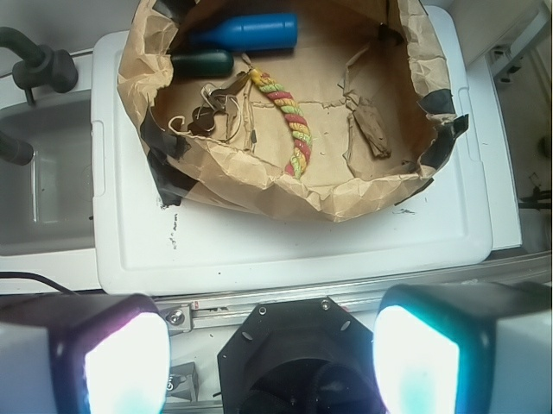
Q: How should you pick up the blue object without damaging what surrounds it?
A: Grip it gently around its body and lift it straight up, so that the paper sides don't get torn.
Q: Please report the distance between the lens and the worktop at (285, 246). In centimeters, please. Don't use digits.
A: Twenty-nine centimetres.
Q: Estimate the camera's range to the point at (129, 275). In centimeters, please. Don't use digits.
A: Twenty-nine centimetres.
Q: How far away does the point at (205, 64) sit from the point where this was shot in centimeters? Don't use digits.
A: Twenty-nine centimetres.
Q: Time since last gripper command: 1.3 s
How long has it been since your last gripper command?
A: It has been 1.3 seconds since my last gripper command.
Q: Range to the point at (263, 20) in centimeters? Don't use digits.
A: Twenty-nine centimetres.
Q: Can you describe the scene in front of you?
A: I'm looking down at an open brown paper container with dark tape on its edges, resting on a white surface. Inside it are a few items, including a blue bottle-shaped object and a colourful braided rope. A grey basin is off to the left, and parts of my gripper glow along the bottom of the view.
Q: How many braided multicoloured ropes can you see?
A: Just one.
